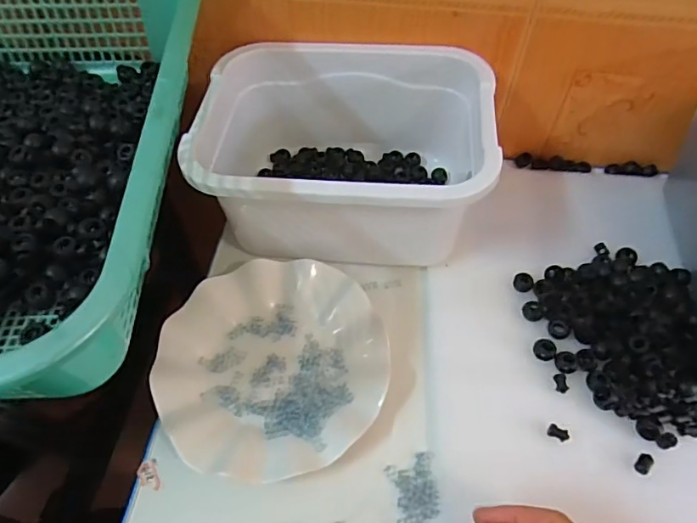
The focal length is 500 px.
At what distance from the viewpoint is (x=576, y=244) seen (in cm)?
48.6

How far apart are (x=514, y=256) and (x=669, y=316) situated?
13.2cm

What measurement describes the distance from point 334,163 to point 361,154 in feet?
0.112

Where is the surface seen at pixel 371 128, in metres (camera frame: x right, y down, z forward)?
(0.024, -0.142, 0.537)

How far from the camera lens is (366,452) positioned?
14.96 inches

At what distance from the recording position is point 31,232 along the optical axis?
1.103ft

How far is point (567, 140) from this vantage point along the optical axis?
54.5cm

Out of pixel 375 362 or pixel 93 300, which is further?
pixel 375 362

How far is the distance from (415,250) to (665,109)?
29.4cm

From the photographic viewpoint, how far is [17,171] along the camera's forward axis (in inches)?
14.63

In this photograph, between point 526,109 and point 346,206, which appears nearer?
point 346,206

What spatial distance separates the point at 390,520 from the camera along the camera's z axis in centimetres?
35.4

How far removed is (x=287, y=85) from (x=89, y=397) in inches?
14.63

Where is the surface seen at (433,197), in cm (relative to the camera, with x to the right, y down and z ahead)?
(6.4, -4.8, 37.7)

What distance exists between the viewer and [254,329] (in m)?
0.435

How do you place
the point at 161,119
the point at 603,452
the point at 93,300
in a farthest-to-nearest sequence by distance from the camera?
the point at 603,452 > the point at 161,119 > the point at 93,300

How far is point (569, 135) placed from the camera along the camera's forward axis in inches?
21.28

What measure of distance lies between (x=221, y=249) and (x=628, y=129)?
437mm

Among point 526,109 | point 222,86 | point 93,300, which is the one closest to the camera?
point 93,300

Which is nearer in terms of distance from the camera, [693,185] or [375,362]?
[375,362]

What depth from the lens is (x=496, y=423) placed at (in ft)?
1.278

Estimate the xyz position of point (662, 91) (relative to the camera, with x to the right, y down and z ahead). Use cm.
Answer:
(30.3, -16.4, 48.6)

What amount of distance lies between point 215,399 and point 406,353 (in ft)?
0.529
